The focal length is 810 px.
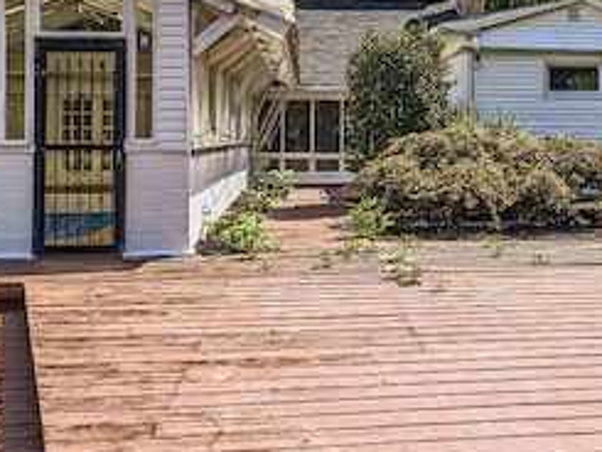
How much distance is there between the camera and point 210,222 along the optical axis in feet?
32.3

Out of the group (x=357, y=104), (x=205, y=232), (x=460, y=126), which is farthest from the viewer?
(x=357, y=104)

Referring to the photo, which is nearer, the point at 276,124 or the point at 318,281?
the point at 318,281

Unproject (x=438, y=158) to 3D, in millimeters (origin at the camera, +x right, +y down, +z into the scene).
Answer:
(1817, -889, 10432)

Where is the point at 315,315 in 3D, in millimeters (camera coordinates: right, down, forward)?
(116, 554, 5238)

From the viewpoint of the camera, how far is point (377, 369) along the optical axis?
4046 millimetres

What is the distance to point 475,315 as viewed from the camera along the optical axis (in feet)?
16.8

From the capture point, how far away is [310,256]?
7650 millimetres

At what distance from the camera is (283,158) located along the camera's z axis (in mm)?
17450

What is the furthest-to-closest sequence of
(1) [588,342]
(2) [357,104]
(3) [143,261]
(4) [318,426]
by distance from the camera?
1. (2) [357,104]
2. (3) [143,261]
3. (1) [588,342]
4. (4) [318,426]

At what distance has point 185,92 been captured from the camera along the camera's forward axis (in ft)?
25.6

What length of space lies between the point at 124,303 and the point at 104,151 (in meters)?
2.59

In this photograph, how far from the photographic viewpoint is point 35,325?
525 cm

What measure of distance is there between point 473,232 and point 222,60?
12.9 ft

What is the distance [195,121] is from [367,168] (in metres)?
2.81

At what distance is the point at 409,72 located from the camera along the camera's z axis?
13.1 metres

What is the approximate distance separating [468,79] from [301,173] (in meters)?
4.51

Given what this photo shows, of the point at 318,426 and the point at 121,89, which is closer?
the point at 318,426

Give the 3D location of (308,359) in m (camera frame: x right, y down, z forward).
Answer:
(0.06, 0.67, 4.28)

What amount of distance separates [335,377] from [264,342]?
2.59 feet

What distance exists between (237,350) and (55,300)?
1.91 meters

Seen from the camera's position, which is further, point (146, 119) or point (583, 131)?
point (583, 131)

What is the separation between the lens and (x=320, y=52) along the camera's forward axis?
1824cm
